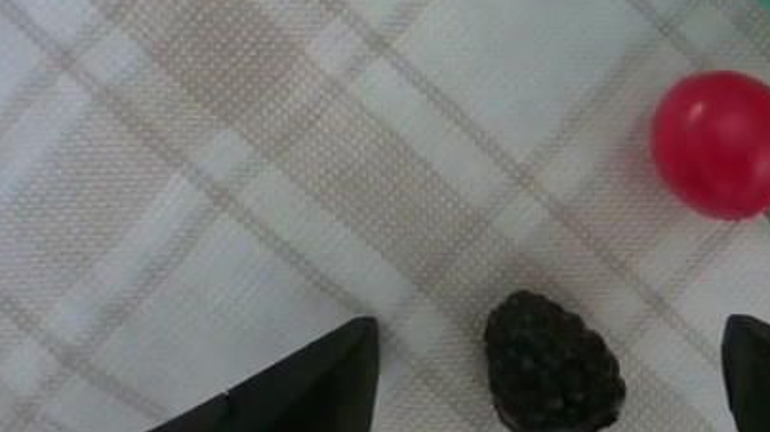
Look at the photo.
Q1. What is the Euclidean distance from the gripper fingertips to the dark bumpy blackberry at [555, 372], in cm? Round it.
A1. roughly 1 centimetre

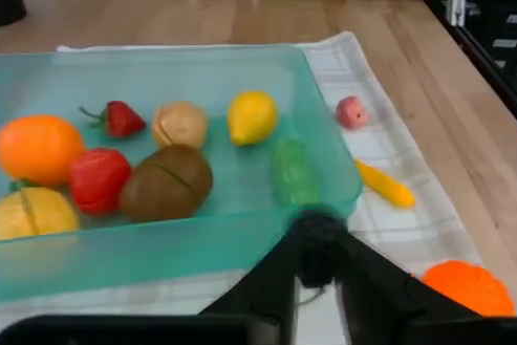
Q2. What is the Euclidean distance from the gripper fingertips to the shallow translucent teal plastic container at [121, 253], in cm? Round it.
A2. roughly 13 centimetres

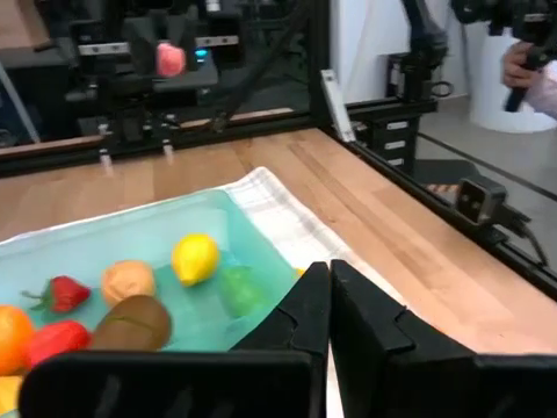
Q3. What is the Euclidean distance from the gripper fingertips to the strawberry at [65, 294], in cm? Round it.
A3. roughly 30 centimetres

